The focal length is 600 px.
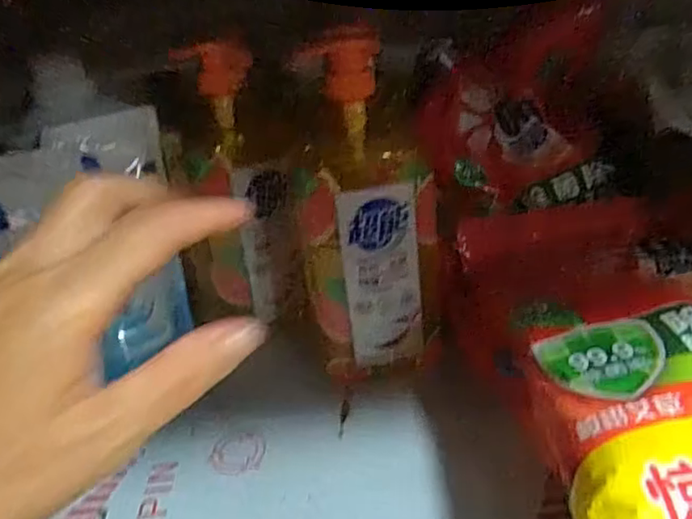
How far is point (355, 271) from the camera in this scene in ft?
1.478

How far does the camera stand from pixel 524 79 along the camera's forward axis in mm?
585

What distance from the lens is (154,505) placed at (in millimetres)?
402

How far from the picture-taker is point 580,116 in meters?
0.584

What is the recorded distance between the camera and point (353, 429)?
1.491 feet

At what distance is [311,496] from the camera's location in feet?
1.310

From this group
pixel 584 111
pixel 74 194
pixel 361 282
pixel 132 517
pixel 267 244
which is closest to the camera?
pixel 74 194

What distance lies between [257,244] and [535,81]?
1.032ft

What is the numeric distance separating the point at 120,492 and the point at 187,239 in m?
0.288

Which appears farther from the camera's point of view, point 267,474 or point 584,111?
point 584,111

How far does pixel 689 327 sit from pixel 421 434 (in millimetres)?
194

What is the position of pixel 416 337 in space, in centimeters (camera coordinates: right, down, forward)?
(5.7, 6.3, 48.5)

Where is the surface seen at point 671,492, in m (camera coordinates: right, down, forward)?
(0.149, 0.107, 0.275)

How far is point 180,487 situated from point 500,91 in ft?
1.503

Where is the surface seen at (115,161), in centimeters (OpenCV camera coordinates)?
(-18.7, -8.0, 48.6)

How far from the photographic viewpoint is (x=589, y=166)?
0.564 m

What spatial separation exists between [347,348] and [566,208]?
24.9 cm

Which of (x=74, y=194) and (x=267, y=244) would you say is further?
(x=267, y=244)

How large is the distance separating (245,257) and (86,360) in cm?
35.3

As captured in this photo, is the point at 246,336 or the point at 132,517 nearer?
the point at 246,336

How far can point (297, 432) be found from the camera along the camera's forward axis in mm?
458

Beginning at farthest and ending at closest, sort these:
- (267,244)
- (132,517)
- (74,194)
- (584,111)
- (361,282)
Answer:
(584,111) > (267,244) > (361,282) > (132,517) > (74,194)

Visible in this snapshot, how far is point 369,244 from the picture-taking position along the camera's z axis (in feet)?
1.446
